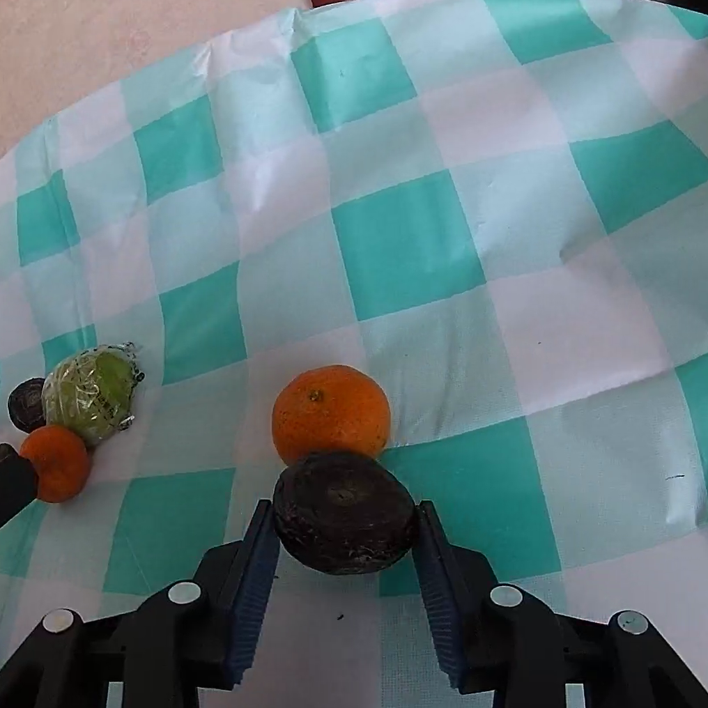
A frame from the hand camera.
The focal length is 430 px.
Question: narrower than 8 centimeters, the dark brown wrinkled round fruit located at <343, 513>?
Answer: yes

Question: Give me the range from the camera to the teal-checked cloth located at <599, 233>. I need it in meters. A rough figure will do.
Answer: 0.14 meters

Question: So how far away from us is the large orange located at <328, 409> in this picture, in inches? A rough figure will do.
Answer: 5 inches

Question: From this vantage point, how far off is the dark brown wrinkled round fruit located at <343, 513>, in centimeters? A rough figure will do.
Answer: 11 centimeters

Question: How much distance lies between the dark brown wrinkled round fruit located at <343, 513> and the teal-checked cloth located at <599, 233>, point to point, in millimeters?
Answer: 144 millimeters

